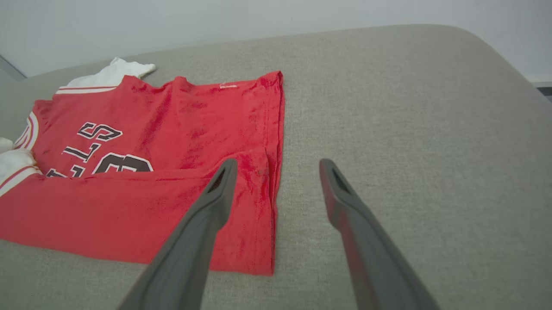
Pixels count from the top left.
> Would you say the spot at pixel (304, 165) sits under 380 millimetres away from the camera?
yes
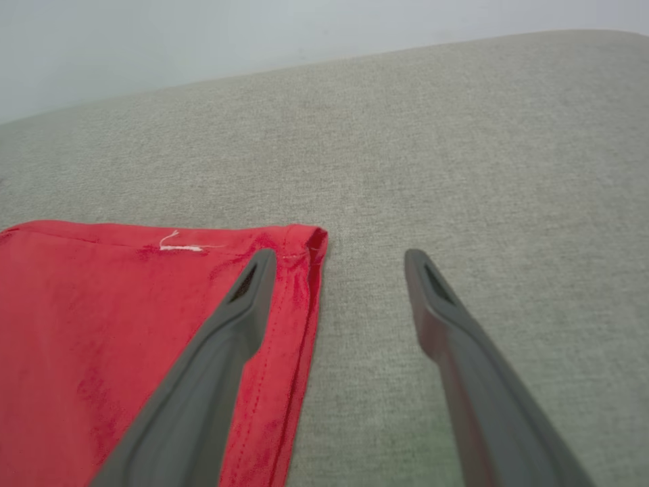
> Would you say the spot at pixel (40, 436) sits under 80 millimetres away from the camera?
no
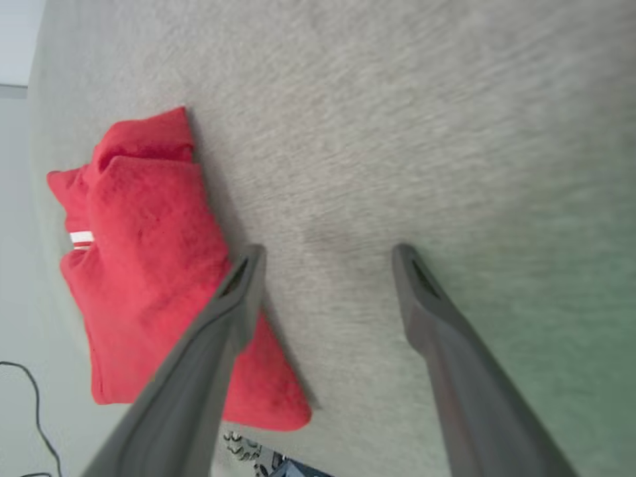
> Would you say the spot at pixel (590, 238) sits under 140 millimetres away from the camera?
yes
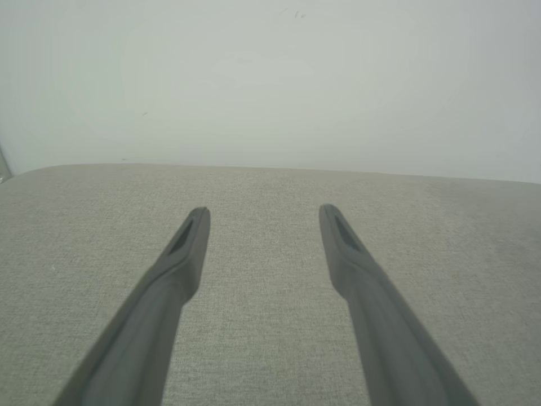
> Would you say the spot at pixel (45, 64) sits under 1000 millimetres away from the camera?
yes
